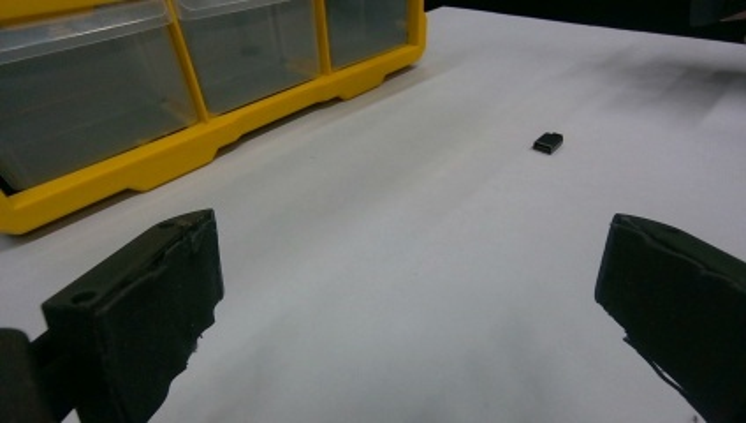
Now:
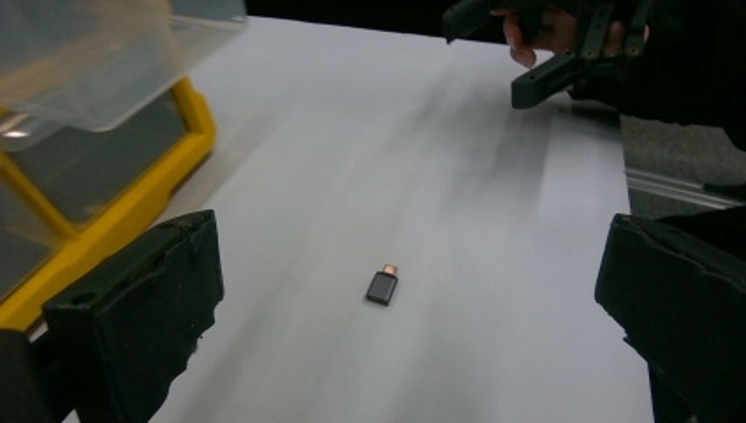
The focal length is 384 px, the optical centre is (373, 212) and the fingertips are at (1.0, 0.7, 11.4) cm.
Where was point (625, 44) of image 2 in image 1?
out of view
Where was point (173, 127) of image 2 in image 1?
[399, 34]
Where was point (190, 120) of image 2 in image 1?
[411, 35]
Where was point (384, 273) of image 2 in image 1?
[552, 134]
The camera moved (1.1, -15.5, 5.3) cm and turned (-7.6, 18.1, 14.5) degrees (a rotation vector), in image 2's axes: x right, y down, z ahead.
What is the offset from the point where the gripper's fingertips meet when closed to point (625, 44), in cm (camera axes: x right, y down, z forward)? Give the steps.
In image 1: out of view, so can't triangulate
Depth: about 23.0 cm
Right of the camera: about 15.3 cm
Down from the camera: about -10.1 cm
Offset = (right, down, depth) - fingertips = (15.3, -10.1, 23.0) - (1.0, 0.7, 11.4) = (14.3, -10.8, 11.6) cm
Would closing now pinch that exact spot? no
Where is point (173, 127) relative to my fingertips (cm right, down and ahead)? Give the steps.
In image 1: (399, 34)
Lens distortion: small
Corrected for the turn = (399, 34) rotated by (7.6, -18.1, -14.5) degrees = (214, -28)
Shift in y = -28 - 127 = -155 px
Pixels from centre = -28 - 212 = -240 px
Depth = (focal length * move down - pixels from centre * move ahead) / shift = (384 * (-15.5) - (-240) * 5.3) / (-155) = (-5952 - (-1272)) / (-155) = -4680 / (-155) = 30.2 cm
Right of the camera: about -15.9 cm
Down from the camera: about -6.7 cm
Offset = (right, down, depth) - fingertips = (-15.9, -6.7, 30.2) - (1.0, 0.7, 11.4) = (-16.9, -7.4, 18.8) cm
Would closing now pinch that exact spot? no
